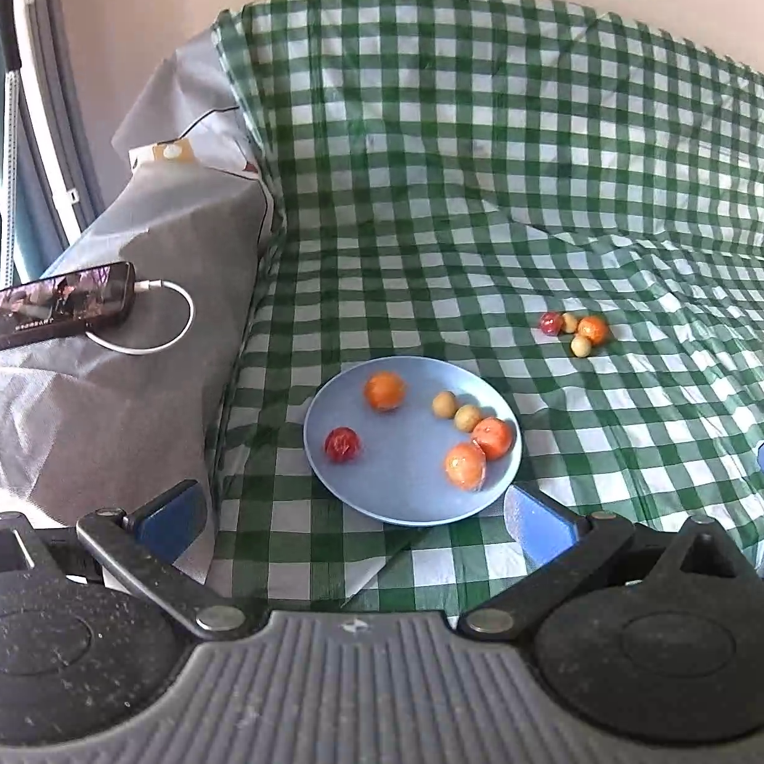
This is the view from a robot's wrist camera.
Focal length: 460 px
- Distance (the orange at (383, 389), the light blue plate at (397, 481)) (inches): 3.6
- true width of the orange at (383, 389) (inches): 1.5
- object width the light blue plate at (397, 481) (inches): 7.8
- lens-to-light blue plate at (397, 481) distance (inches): 15.2
